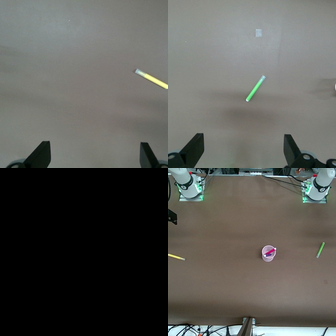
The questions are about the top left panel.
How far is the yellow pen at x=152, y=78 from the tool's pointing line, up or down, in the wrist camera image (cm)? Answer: up by 5.7
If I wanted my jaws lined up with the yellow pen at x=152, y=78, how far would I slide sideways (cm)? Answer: right by 17.4
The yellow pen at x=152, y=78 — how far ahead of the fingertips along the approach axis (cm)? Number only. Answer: 37.3
